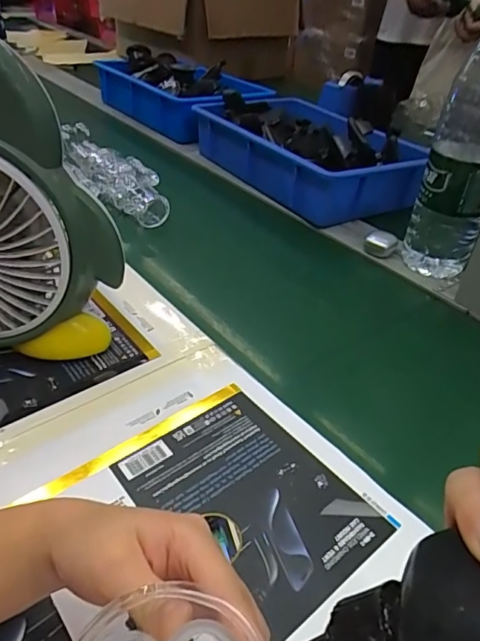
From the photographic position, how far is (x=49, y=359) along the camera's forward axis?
48.9 centimetres

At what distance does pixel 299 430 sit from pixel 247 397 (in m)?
0.06

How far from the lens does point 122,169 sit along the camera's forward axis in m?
0.77

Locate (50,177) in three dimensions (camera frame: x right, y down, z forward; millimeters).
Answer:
(-159, -120, 408)

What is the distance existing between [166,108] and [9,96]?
2.217 ft

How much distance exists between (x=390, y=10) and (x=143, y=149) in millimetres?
1228

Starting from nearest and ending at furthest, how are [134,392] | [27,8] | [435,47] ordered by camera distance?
[134,392] < [435,47] < [27,8]

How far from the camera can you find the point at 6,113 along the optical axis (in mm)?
377

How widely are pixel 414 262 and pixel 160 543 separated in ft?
1.94

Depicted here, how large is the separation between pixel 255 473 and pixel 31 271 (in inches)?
10.45

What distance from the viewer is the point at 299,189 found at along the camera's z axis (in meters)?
0.76

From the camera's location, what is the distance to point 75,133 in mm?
871

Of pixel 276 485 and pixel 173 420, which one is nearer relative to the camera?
pixel 276 485

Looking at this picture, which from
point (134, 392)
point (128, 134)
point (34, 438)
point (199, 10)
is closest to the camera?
point (34, 438)

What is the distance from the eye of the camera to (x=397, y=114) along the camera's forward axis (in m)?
1.15

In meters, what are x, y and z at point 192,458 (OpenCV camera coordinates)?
(-0.041, 0.117, 0.413)

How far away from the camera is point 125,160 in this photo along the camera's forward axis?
2.583ft

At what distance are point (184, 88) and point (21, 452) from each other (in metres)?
0.88

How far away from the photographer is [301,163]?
2.386 feet

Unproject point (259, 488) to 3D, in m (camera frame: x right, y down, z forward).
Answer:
(0.016, 0.135, 0.391)

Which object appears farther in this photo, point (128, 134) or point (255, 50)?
point (255, 50)

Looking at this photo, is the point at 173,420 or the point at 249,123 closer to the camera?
the point at 173,420

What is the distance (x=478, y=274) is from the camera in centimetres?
58.8
